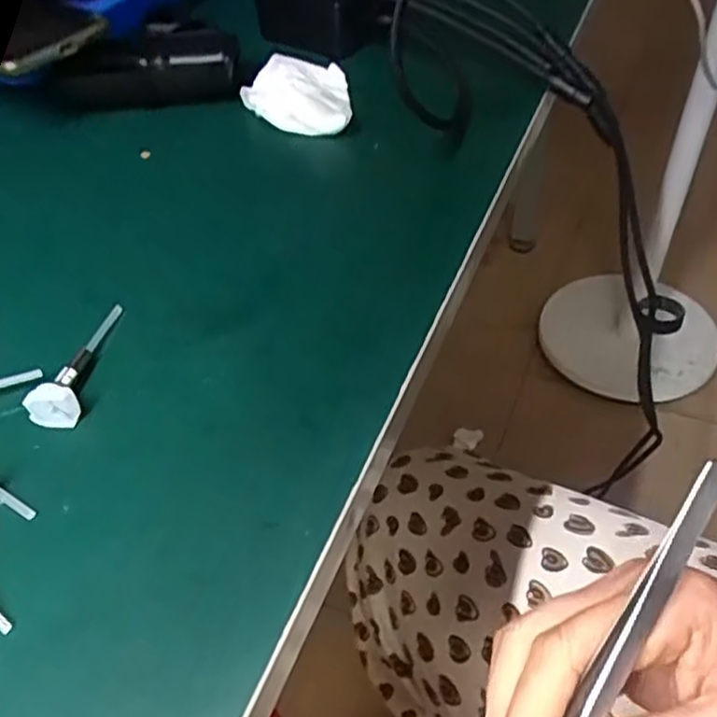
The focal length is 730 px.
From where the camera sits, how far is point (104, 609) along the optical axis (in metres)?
0.228

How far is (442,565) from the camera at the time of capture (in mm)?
503

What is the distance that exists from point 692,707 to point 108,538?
190mm

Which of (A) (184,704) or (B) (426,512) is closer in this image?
(A) (184,704)

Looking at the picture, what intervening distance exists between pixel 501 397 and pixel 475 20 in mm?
712

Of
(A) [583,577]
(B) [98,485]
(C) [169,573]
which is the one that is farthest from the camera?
(A) [583,577]

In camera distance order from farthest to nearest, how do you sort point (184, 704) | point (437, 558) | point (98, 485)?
point (437, 558), point (98, 485), point (184, 704)

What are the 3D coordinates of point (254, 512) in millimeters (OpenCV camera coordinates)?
(-36, 52, 249)

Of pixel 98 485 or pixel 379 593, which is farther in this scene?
pixel 379 593

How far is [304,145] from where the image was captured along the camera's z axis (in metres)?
0.412

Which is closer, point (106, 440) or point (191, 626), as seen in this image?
point (191, 626)

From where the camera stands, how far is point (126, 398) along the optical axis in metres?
0.292

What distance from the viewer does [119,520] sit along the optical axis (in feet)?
0.823

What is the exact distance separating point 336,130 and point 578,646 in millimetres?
293

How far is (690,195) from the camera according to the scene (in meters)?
1.190

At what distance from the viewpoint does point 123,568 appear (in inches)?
9.32

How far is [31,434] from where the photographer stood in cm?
27.9

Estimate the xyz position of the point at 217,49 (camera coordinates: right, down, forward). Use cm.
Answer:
(-8.8, -19.1, 45.3)

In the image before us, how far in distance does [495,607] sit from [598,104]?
31.3cm

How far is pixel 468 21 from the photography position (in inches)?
16.74

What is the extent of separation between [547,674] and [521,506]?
0.296 m

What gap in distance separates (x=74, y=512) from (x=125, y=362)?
0.072 m

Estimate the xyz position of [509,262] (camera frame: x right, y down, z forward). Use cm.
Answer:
(27.2, -17.3, 131.9)
